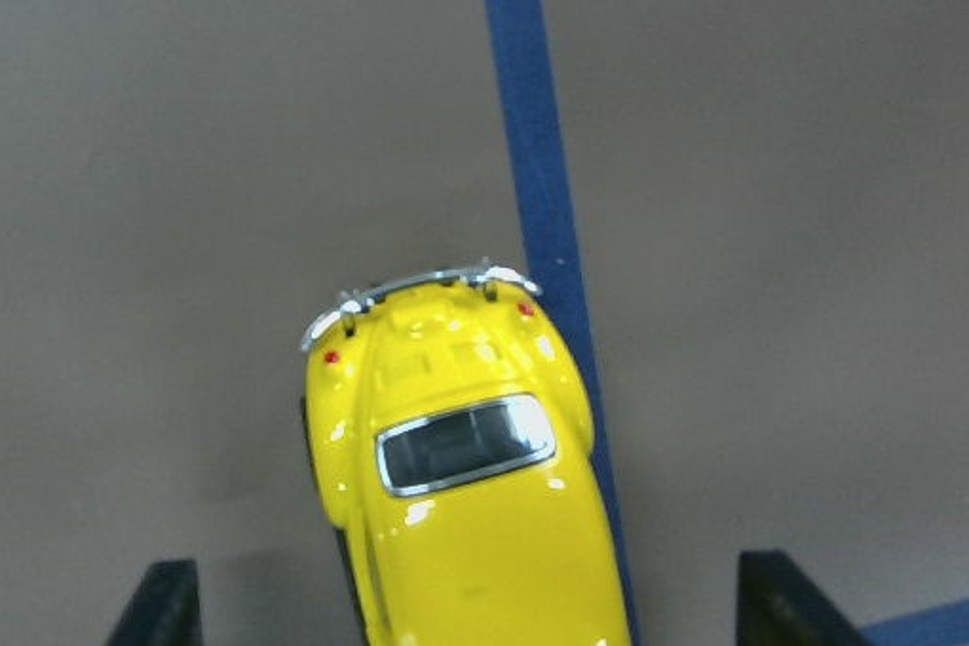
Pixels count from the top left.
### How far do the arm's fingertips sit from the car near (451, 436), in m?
0.044 meters.

